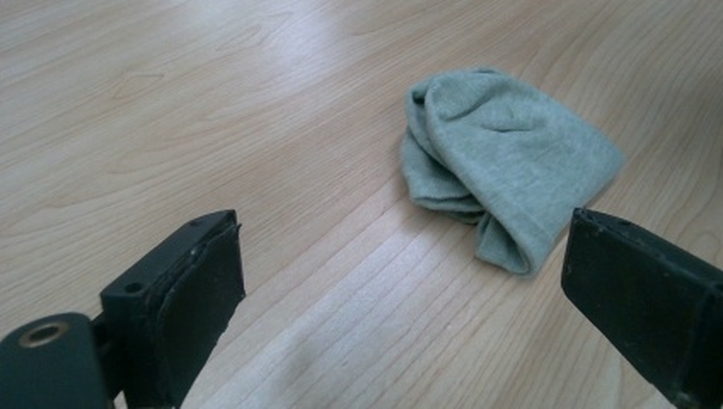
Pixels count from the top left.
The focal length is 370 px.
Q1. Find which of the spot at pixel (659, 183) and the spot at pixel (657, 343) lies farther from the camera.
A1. the spot at pixel (659, 183)

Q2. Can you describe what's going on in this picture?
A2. A folded piece of soft, greyish-green fabric lies on a light surface with a wood-grain pattern. Two black gripper fingers reach in from the lower left and lower right, with open space between them.

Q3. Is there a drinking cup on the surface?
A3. No, there isn't.

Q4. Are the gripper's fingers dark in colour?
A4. Yes, they are.

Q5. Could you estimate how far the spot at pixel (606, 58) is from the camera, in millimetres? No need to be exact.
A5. about 243 mm

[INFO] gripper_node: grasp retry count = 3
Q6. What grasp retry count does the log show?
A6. 3

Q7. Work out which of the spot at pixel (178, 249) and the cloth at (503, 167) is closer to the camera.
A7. the spot at pixel (178, 249)

